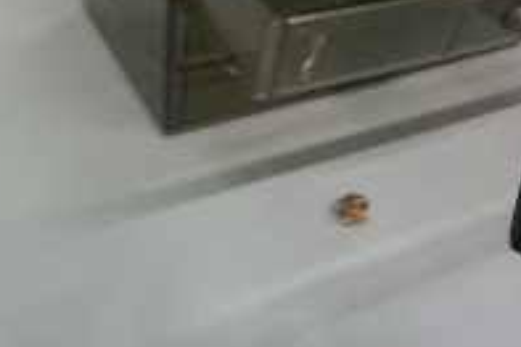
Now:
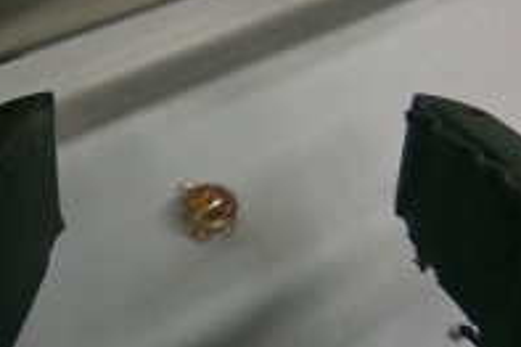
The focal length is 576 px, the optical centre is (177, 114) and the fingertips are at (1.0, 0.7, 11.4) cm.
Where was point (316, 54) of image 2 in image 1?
[400, 147]
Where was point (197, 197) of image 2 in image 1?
[347, 200]
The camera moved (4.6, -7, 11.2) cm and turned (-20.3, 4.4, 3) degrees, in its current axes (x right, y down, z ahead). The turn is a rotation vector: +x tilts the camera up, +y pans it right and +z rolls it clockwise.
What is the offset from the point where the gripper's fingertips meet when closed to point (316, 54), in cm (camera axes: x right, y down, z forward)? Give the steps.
Same point in image 1: (400, 147)
Lens distortion: small
Corrected for the turn = (400, 147) rotated by (20.3, -4.4, -3) degrees = (355, -72)
Shift in y = -72 − 54 = -126 px
Pixels from centre = -72 − 114 = -186 px
Depth = (focal length × move down − pixels from centre × move ahead) / shift = (576 × (-7) − (-186) × 11.2) / (-126) = (-4032 − (-2083.2)) / (-126) = -1948.8 / (-126) = 15.5 cm
Right of the camera = (x − centre x) × depth / focal length = (316 − 177) × 15.5 / 576 = 3.7 cm
Down from the camera = (y − centre y) × depth / focal length = (54 − 114) × 15.5 / 576 = -1.6 cm
Offset = (right, down, depth) − fingertips = (3.7, -1.6, 15.5) − (1.0, 0.7, 11.4) = (2.7, -2.3, 4.1) cm
Would the fingertips close on that exact spot? no
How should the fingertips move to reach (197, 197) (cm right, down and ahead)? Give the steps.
Same point in image 1: (347, 200)
Lens distortion: small
Corrected for the turn = (347, 200) rotated by (20.3, -4.4, -3) degrees = (300, -14)
Shift in y = -14 − 197 = -211 px
Pixels from centre = -14 − 114 = -128 px
Depth = (focal length × move down − pixels from centre × move ahead) / shift = (576 × (-7) − (-128) × 11.2) / (-211) = (-4032 − (-1433.6)) / (-211) = -2598.4 / (-211) = 12.3 cm
Right of the camera = (x − centre x) × depth / focal length = (197 − 177) × 12.3 / 576 = 0.4 cm
Down from the camera = (y − centre y) × depth / focal length = (197 − 114) × 12.3 / 576 = 1.8 cm
Offset = (right, down, depth) − fingertips = (0.4, 1.8, 12.3) − (1.0, 0.7, 11.4) = (-0.6, 1.1, 0.9) cm
Would the fingertips close on that exact spot? maybe
